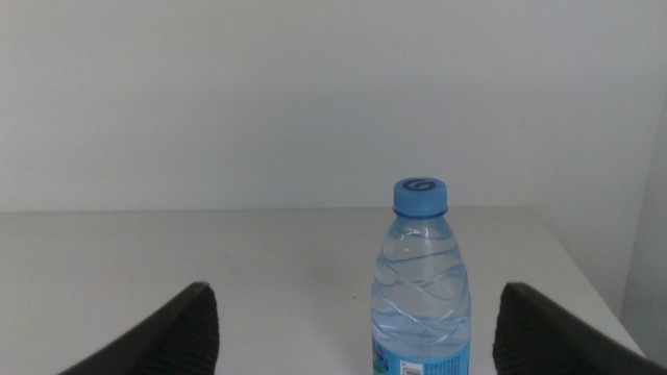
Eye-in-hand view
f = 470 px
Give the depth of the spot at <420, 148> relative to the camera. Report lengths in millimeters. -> About 631 millimeters
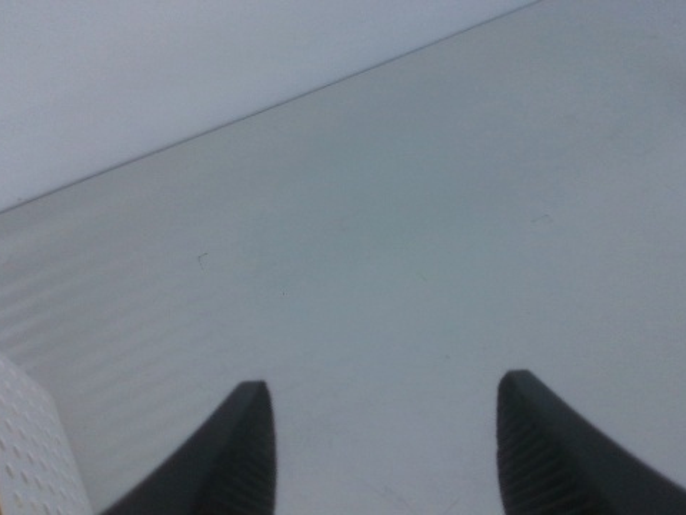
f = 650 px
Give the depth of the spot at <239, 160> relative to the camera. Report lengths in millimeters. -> About 567 millimeters
